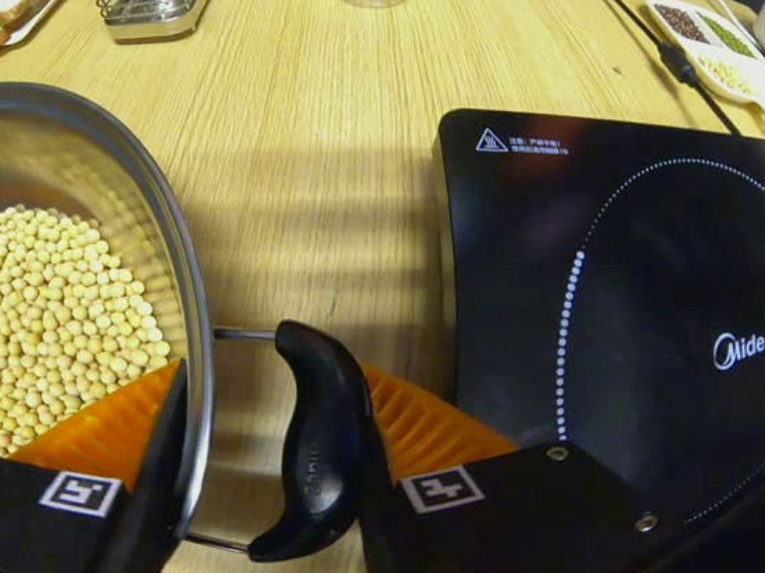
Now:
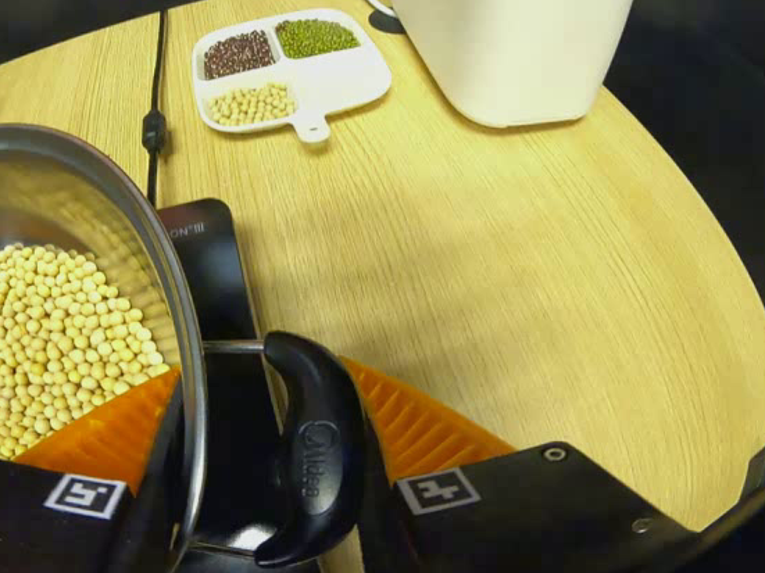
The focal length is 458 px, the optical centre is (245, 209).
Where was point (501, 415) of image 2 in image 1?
hidden
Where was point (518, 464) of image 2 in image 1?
on the gripper
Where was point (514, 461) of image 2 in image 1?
on the gripper
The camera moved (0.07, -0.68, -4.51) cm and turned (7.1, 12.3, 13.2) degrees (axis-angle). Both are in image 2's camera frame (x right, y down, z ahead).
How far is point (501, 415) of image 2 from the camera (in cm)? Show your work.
In image 1: hidden, so can't triangulate
Depth ~ 16.7 cm
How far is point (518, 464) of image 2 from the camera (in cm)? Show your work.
In image 1: it moves with the camera, so can't triangulate
Depth ~ 6.0 cm
